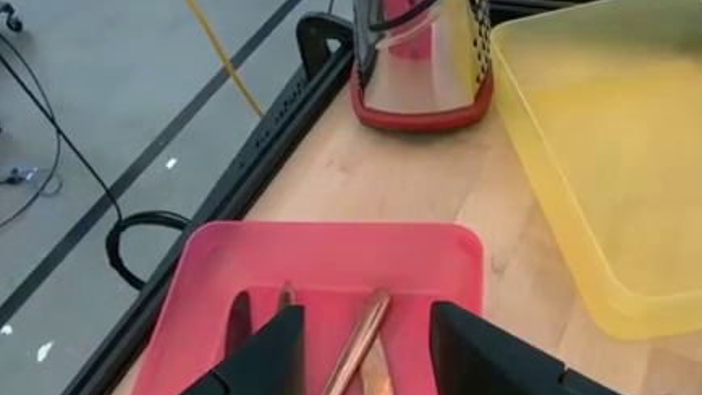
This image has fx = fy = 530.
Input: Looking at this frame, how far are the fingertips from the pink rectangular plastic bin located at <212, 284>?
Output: Around 27.9 centimetres.
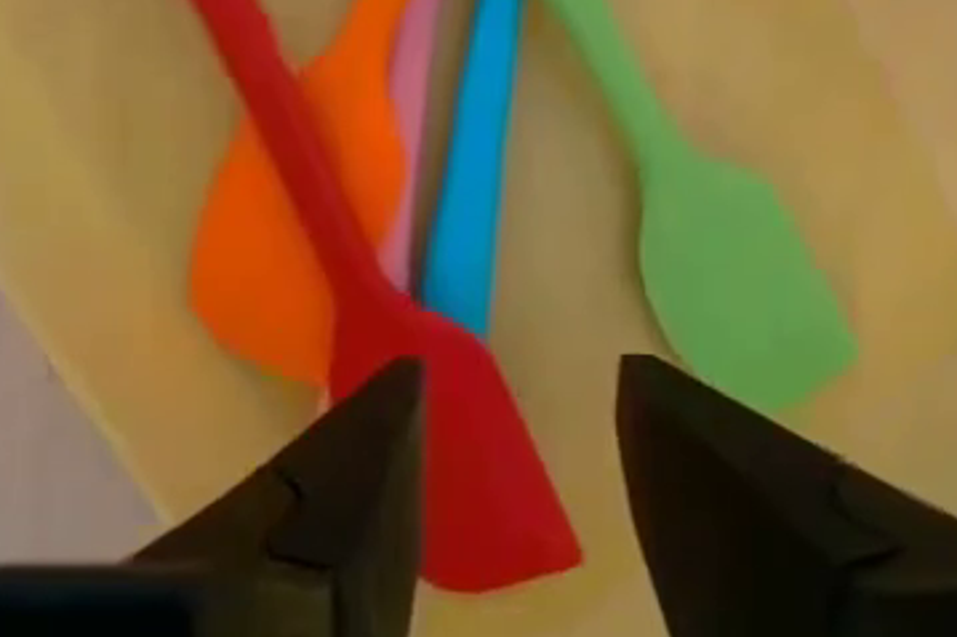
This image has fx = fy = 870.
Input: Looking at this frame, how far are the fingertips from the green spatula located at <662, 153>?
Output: Around 10.4 centimetres.
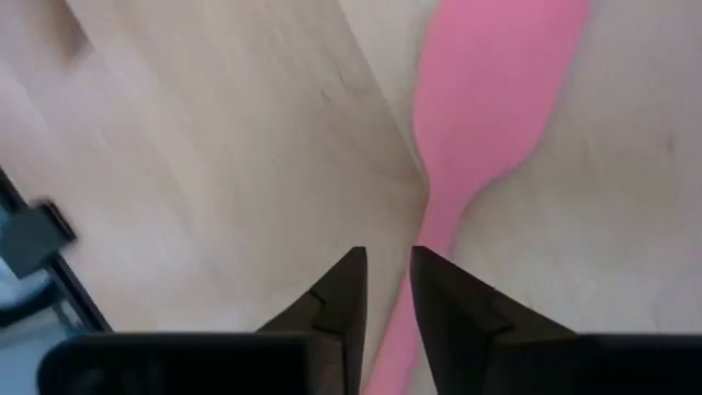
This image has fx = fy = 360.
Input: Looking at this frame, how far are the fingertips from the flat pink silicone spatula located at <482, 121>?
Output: Around 5.1 centimetres.
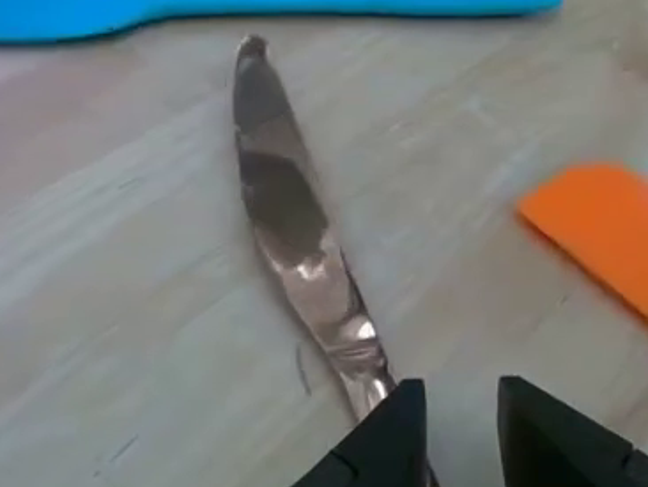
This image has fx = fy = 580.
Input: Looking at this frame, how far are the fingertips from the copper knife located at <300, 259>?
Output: Around 5.0 centimetres.
